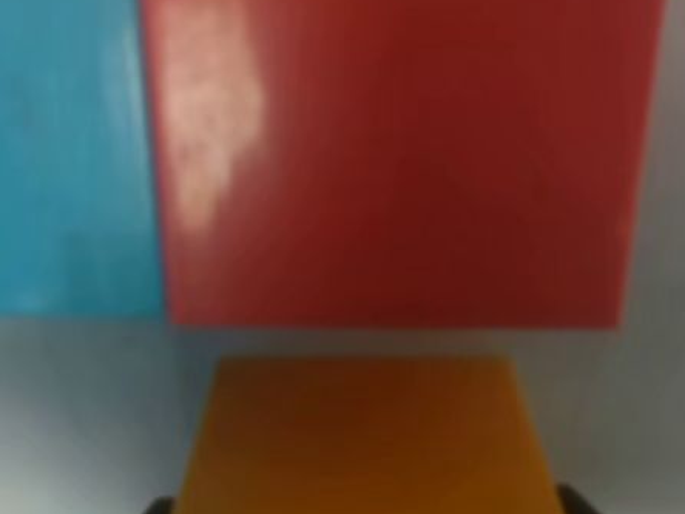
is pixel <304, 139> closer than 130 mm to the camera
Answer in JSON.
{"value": true}
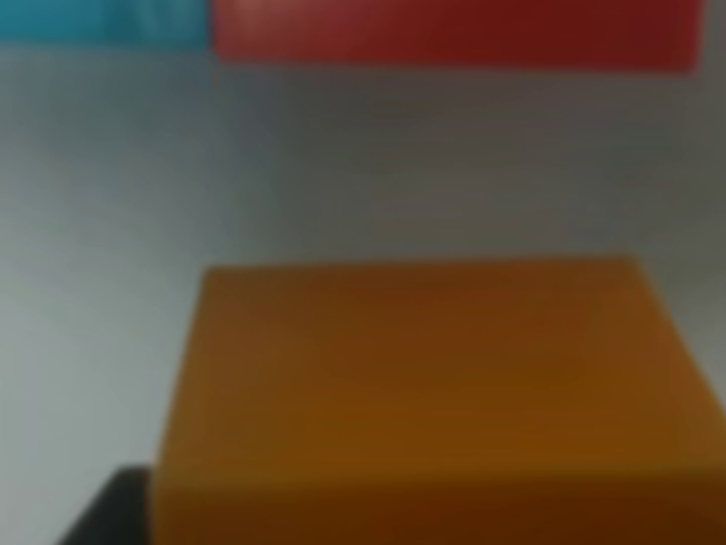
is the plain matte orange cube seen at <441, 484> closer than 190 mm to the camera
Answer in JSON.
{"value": true}
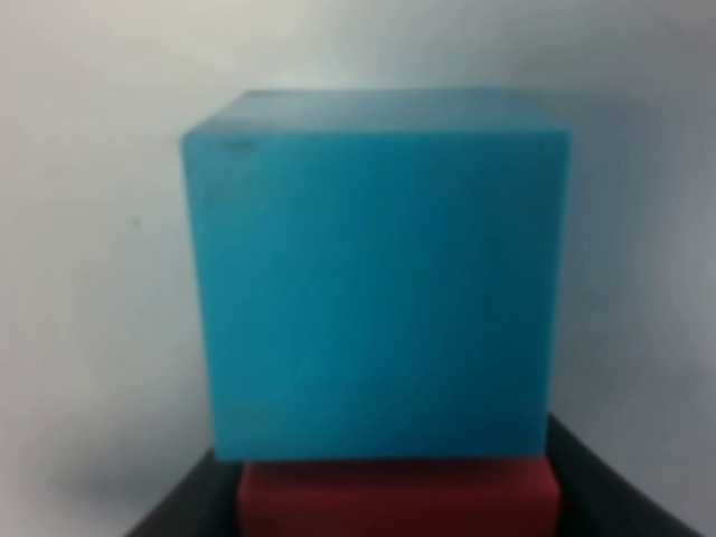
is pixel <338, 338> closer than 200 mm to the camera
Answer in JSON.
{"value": true}
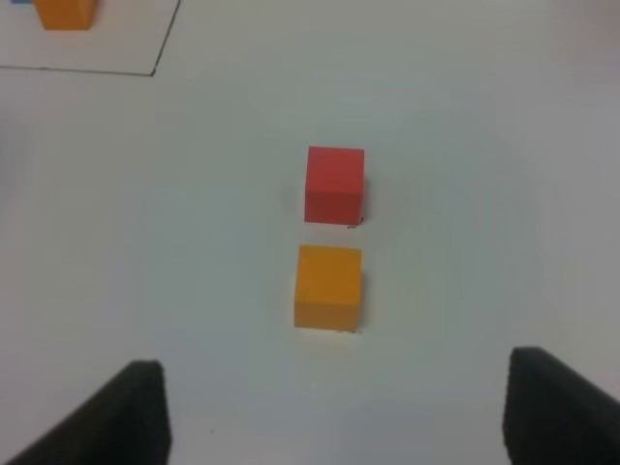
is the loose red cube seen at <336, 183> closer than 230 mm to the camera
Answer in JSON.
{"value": false}
